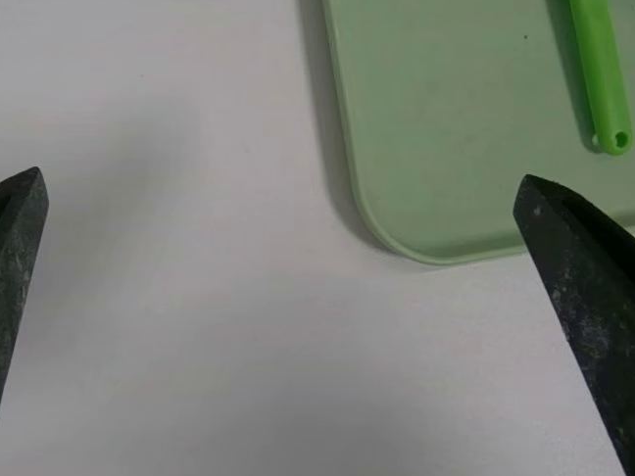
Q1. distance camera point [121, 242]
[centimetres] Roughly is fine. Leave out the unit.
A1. 22

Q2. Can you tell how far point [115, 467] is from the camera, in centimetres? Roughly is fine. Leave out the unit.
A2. 22

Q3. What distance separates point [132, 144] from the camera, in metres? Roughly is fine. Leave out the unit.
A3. 0.22

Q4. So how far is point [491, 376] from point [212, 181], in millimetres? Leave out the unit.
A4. 135

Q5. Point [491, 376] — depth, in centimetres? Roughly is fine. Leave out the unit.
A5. 26

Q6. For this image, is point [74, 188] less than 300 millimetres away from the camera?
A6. yes

